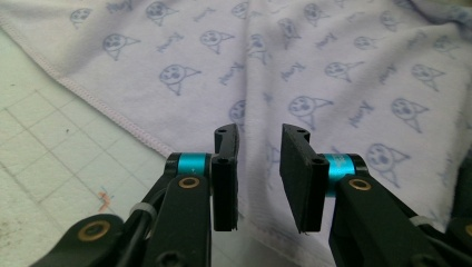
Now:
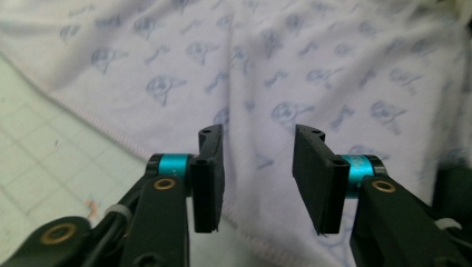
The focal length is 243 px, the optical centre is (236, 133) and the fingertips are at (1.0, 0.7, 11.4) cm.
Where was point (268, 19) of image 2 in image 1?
[286, 7]
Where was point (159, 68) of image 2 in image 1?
[173, 56]
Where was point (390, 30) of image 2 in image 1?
[412, 23]
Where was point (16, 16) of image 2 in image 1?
out of view
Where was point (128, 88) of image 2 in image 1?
[140, 76]
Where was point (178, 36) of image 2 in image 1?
[192, 23]
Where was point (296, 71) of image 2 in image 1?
[315, 64]
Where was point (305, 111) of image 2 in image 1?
[324, 106]
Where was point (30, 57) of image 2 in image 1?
[40, 41]
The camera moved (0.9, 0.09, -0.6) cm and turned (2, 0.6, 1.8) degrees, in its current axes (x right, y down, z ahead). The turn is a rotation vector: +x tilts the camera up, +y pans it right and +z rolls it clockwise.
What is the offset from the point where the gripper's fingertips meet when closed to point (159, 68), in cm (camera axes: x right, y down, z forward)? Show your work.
Match in image 1: (173, 56)
Lens distortion: small, but the shift is too small to rely on once the turn is undone
Depth by eye ≈ 19.6 cm
Right of the camera = (x - centre x) * depth / focal length = (159 - 236) * 19.6 / 243 = -6.2 cm
Down from the camera = (y - centre y) * depth / focal length = (68 - 133) * 19.6 / 243 = -5.2 cm
From the fingertips = (right, down, depth) - fingertips = (-6.2, -5.2, 19.6) - (1.0, 0.7, 11.4) = (-7.2, -5.9, 8.2) cm
Would closing now pinch that exact spot? no
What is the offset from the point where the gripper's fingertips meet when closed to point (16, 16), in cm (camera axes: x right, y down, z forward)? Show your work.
Match in image 1: out of view, so can't triangulate
Depth by eye ≈ 22.3 cm
Right of the camera ≈ -20.4 cm
Down from the camera ≈ -10.9 cm
From the fingertips = (right, down, depth) - fingertips = (-20.4, -10.9, 22.3) - (1.0, 0.7, 11.4) = (-21.4, -11.6, 10.9) cm
Would closing now pinch that exact spot? no
